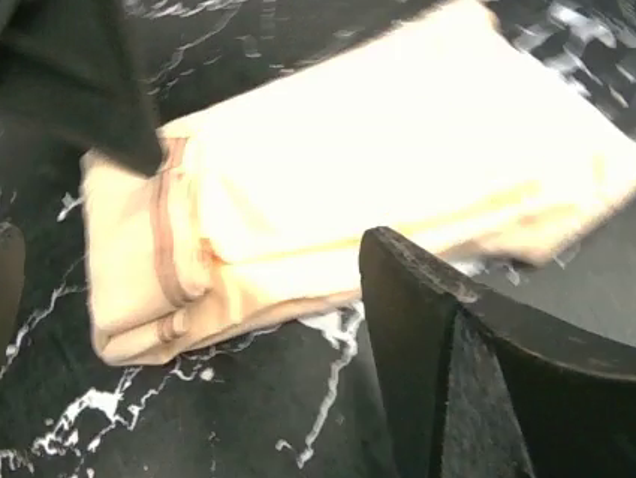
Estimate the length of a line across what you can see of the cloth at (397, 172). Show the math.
Real size ≈ 20.2 cm
Endpoints: (88, 303), (580, 95)
Size in the image = √((580 − 88)² + (303 − 95)²) = 534 px
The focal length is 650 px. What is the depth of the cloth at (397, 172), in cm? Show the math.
Distance from the camera = focal length × real size / size in the image = 650 × 20.2 / 534 = 24.6 cm
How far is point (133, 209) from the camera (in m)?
0.246
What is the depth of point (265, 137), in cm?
26.1
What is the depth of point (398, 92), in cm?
26.2
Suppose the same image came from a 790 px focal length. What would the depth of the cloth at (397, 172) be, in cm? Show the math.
Distance from the camera = focal length × real size / size in the image = 790 × 20.2 / 534 = 29.9 cm
